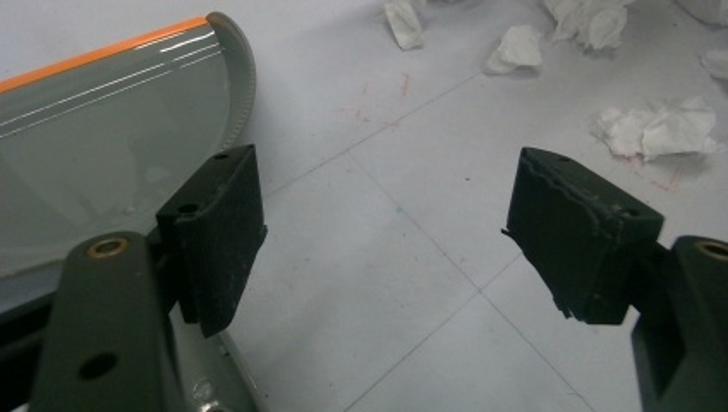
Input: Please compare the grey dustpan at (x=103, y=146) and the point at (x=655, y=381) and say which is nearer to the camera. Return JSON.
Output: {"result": "point at (x=655, y=381)"}
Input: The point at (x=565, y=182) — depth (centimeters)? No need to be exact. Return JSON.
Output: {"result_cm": 9}
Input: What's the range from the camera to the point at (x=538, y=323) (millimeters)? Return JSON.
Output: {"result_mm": 151}
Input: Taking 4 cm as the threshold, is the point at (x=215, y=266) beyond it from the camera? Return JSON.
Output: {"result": true}
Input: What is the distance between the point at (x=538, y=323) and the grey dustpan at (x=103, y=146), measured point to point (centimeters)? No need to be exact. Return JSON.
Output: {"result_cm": 22}
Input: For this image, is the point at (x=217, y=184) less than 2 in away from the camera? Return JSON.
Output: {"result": false}
